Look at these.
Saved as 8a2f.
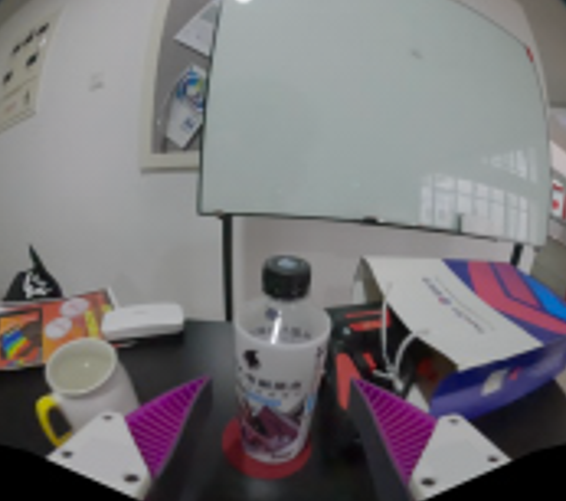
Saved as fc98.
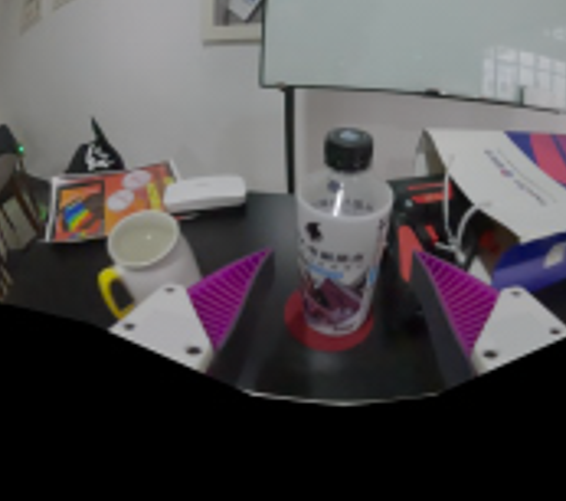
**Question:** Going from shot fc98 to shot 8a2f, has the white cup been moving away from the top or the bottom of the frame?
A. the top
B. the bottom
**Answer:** A

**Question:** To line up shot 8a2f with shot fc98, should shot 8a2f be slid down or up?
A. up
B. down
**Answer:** A

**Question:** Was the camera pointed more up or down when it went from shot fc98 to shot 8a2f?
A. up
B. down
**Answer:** A

